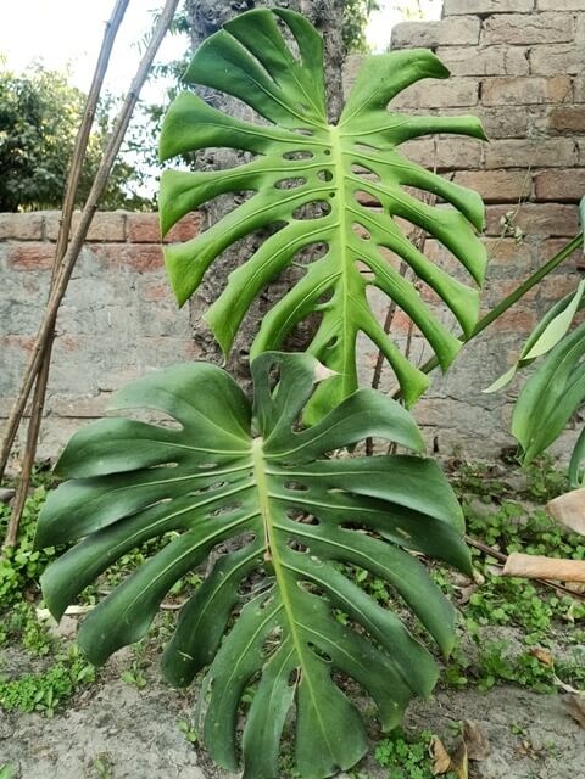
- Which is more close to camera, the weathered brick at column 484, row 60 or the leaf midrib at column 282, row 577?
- the leaf midrib
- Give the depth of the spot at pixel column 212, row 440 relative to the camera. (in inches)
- roughly 52.0 inches
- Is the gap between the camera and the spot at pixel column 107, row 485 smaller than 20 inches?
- no
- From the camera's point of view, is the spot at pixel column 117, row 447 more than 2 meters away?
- no
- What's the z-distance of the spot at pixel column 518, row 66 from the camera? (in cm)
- roughly 243.5 centimeters
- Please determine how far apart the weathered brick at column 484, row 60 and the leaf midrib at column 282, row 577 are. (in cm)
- roughly 158.3 centimeters
